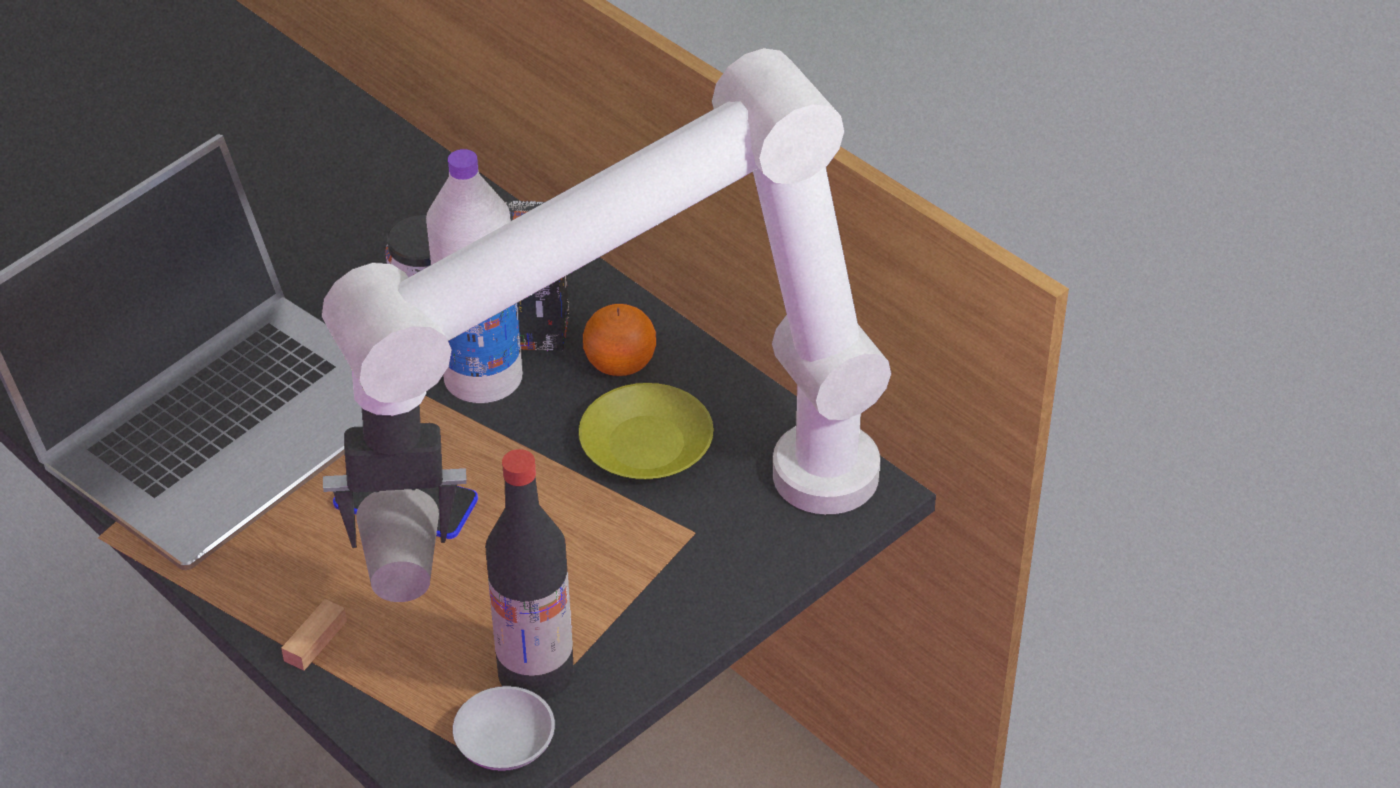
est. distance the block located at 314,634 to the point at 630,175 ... 0.6 m
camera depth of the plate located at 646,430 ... 2.6 m
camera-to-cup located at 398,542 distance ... 2.3 m
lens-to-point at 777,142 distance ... 2.2 m
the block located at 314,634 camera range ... 2.4 m
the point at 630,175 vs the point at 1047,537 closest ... The point at 630,175
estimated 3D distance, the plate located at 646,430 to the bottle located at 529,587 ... 0.4 m
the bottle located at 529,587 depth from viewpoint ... 2.3 m
